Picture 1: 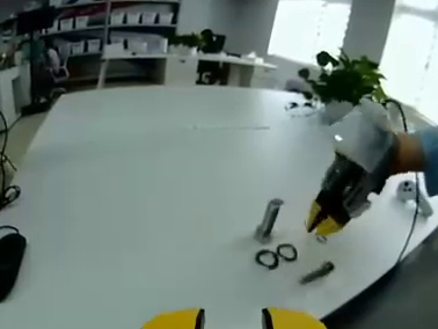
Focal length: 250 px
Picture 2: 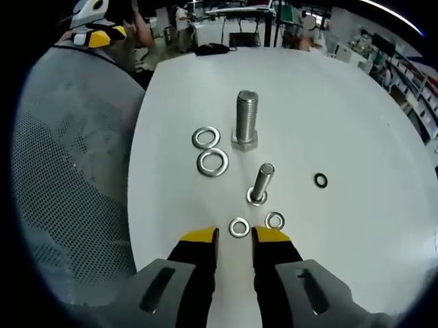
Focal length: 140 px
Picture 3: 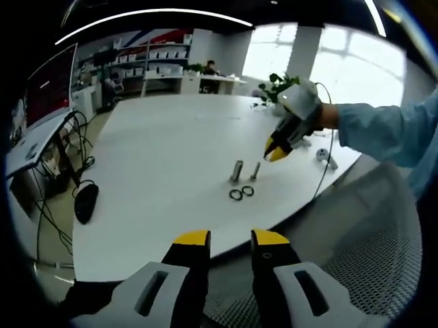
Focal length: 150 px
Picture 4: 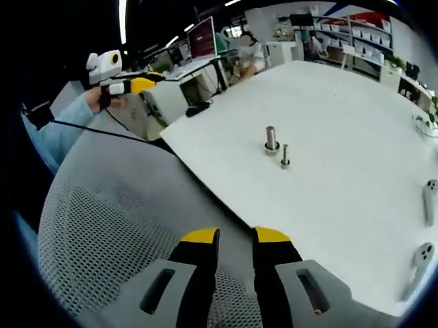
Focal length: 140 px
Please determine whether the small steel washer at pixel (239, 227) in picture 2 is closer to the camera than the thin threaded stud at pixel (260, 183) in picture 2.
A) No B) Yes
A

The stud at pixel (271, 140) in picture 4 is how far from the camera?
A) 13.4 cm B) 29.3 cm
B

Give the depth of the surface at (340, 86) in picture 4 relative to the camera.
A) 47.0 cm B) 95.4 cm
A

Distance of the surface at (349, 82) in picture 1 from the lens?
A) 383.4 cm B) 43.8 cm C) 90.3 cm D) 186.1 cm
C

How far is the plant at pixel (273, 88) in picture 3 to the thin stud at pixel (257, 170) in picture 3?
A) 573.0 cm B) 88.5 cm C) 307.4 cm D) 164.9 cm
B

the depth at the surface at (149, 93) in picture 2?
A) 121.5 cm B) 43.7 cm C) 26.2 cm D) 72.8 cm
C

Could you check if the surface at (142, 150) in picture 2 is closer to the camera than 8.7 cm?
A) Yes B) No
B

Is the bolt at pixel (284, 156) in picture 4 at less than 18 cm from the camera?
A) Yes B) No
B

